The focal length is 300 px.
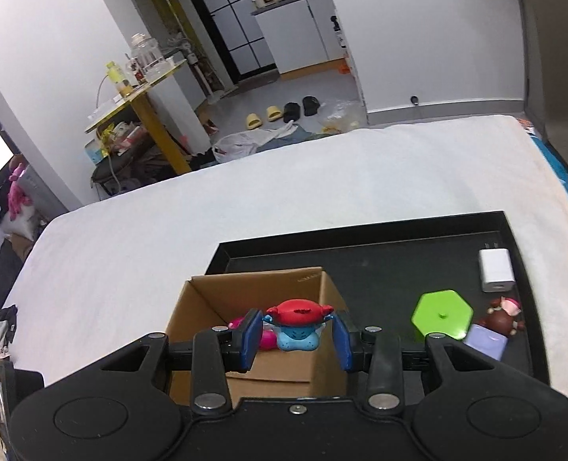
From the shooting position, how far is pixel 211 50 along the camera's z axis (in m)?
2.646

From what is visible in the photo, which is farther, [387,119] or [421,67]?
[387,119]

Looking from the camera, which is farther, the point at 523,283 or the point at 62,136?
the point at 62,136

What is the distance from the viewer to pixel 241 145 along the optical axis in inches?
61.69

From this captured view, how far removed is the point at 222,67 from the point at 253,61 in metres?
0.336

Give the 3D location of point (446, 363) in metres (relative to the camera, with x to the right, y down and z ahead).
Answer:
(0.044, 0.036, 0.066)

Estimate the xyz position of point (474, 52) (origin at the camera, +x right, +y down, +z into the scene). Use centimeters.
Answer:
(85.7, -84.2, 97.1)

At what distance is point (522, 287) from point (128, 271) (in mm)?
647

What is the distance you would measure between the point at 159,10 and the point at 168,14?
11.8cm

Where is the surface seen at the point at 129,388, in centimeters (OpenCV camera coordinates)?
(-3.7, 3.6, 5.5)

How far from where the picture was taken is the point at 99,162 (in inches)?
59.61

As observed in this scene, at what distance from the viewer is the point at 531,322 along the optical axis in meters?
0.203

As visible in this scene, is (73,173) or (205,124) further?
(205,124)

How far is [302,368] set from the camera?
28.2 cm

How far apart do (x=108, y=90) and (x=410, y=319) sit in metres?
1.938

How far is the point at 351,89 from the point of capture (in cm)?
177.0

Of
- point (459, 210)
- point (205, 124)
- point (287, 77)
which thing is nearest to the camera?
point (459, 210)

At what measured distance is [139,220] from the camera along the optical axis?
2.221 feet

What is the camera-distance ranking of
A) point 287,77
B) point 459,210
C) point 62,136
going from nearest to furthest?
point 459,210 < point 62,136 < point 287,77

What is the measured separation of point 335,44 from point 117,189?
1958 mm

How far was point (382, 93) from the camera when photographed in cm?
129.6

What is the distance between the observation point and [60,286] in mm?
646

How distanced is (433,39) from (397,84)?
1.000ft
